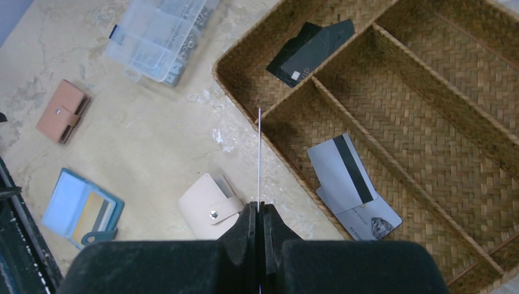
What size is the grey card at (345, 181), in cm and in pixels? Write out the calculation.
Actual size ≈ 8.6 cm
Opposite edges: (329, 139), (355, 206)
Size in the image = √((355 - 329)² + (206 - 139)²) = 72 px
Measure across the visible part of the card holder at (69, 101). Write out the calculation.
Actual size ≈ 10.7 cm
Opposite edges: (48, 137), (77, 87)
Size in the image = √((77 - 48)² + (137 - 87)²) = 58 px
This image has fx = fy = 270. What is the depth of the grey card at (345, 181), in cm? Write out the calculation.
Depth = focal length · actual size / size in the image = 270 · 8.6 / 72 = 32.2 cm
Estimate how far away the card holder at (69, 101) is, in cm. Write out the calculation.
Depth = focal length · actual size / size in the image = 270 · 10.7 / 58 = 49.8 cm
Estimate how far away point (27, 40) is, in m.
0.602
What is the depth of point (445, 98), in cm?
27.0
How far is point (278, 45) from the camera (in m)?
0.379
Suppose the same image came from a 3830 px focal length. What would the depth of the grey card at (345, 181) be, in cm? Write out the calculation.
Depth = focal length · actual size / size in the image = 3830 · 8.6 / 72 = 457.5 cm
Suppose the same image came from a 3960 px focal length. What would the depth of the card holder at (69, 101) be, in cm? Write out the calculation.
Depth = focal length · actual size / size in the image = 3960 · 10.7 / 58 = 730.6 cm
